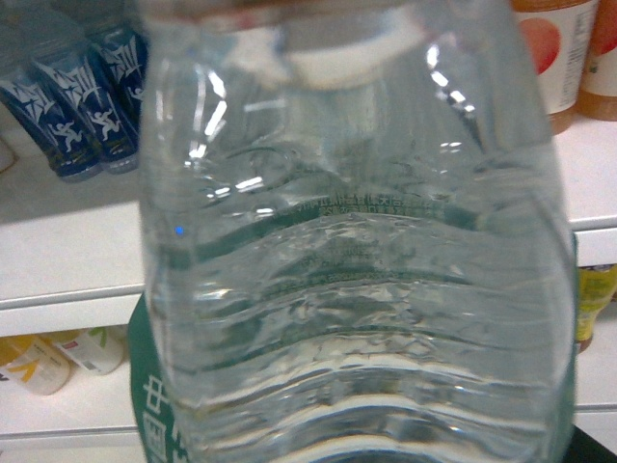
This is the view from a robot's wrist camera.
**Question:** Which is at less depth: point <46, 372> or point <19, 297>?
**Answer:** point <19, 297>

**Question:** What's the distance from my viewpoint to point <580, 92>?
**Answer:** 13.7 in

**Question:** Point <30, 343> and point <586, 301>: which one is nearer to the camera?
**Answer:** point <586, 301>

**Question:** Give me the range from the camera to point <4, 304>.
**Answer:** 14.2 in

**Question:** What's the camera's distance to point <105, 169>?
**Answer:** 20.3 in

